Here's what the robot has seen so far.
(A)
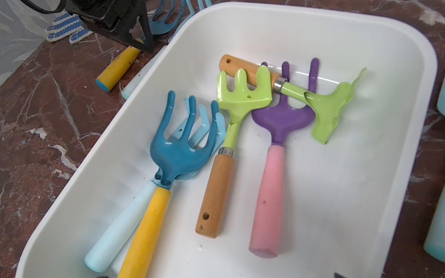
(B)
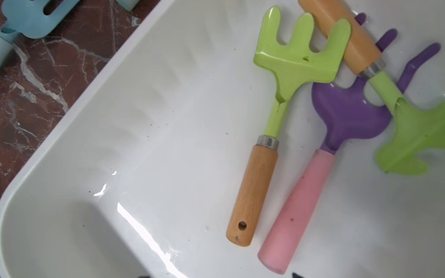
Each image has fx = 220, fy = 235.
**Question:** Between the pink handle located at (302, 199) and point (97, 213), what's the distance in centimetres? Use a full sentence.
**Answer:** A straight line from the pink handle located at (302, 199) to point (97, 213) would be 19.4 cm long.

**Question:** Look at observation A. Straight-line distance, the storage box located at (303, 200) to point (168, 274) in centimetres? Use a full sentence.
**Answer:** The estimated distance from point (168, 274) to the storage box located at (303, 200) is 15.2 cm.

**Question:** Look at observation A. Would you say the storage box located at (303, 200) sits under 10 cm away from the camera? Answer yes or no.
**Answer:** no

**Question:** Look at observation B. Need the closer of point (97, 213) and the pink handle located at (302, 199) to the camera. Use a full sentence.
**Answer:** Between the pink handle located at (302, 199) and point (97, 213), the nearer to the camera turns out to be the pink handle located at (302, 199).

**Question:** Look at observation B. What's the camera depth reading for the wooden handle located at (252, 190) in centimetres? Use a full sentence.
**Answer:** The distance from the camera to the wooden handle located at (252, 190) is 18.1 cm.

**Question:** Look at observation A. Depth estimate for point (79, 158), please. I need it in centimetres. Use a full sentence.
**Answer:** By my estimate, point (79, 158) is 32.1 cm from the camera.

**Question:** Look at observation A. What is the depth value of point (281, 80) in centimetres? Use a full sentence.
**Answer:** Measured from the camera, point (281, 80) is 26.6 cm away.

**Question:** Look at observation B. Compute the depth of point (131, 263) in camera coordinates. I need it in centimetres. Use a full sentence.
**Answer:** Point (131, 263) lies at roughly 20.4 cm from the camera.

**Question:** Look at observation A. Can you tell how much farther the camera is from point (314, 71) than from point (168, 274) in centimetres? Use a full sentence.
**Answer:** Depth-wise, point (314, 71) exceeds point (168, 274) by 5.8 cm.

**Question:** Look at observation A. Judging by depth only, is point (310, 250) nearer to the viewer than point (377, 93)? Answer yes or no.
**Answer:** yes

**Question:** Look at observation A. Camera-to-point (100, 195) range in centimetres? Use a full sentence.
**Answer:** In camera coordinates, point (100, 195) has a depth of 23.6 cm.

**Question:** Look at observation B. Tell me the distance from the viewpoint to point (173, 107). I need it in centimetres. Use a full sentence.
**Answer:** Point (173, 107) lies at roughly 21.8 cm from the camera.

